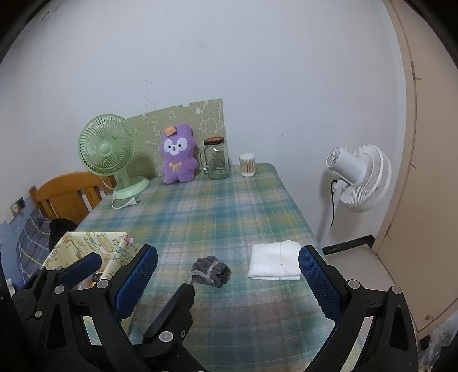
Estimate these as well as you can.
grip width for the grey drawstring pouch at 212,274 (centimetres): 6
